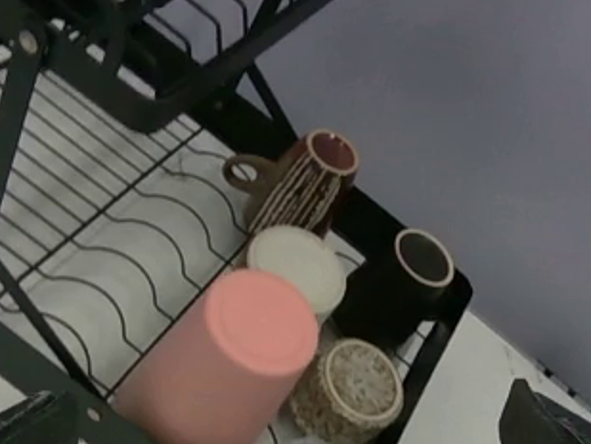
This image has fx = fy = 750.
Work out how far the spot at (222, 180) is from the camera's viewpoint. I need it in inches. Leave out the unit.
24
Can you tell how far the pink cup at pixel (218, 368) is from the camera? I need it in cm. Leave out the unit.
35
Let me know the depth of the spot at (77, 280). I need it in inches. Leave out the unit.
20
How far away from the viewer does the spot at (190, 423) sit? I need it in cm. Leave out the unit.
38
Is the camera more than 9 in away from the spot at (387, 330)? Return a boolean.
True
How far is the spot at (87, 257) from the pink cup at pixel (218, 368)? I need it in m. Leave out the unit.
0.21
